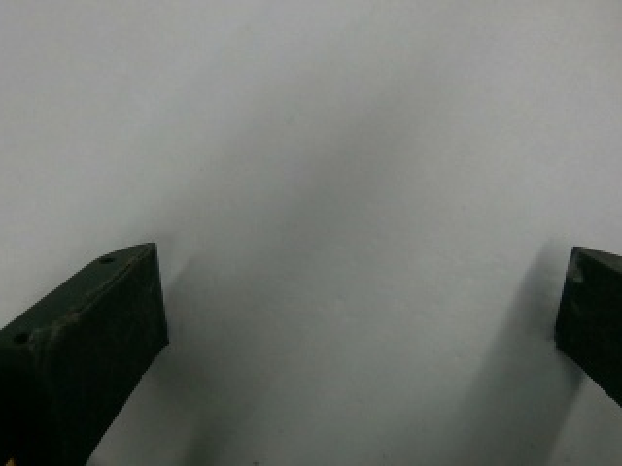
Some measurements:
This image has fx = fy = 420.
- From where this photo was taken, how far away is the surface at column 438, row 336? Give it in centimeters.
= 10
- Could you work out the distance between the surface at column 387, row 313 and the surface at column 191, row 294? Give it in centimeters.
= 5
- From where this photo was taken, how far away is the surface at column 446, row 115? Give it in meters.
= 0.11
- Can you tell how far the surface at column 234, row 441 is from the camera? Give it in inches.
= 4
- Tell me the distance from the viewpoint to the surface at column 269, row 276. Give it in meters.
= 0.10
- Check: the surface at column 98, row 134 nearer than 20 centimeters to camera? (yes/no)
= Yes.
